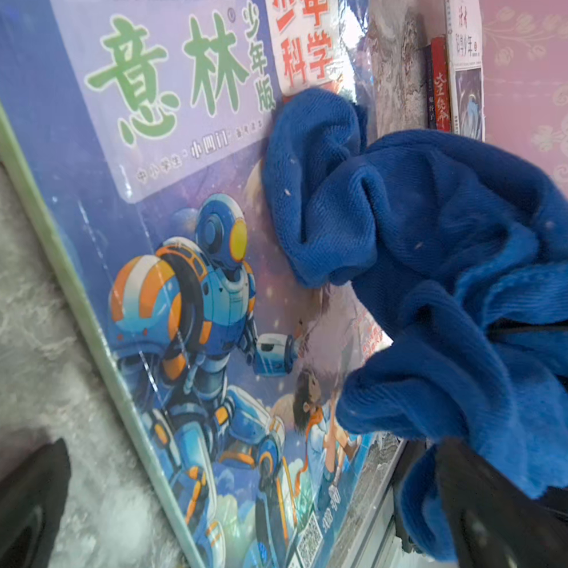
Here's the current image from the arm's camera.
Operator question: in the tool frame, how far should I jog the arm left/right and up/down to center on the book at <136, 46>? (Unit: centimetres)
3.3 centimetres to the left; 8.5 centimetres up
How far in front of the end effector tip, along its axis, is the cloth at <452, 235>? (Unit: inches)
3.3 inches
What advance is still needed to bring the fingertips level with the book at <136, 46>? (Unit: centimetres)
5.8 centimetres
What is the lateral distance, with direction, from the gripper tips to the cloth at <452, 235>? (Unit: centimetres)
8.4 centimetres to the right
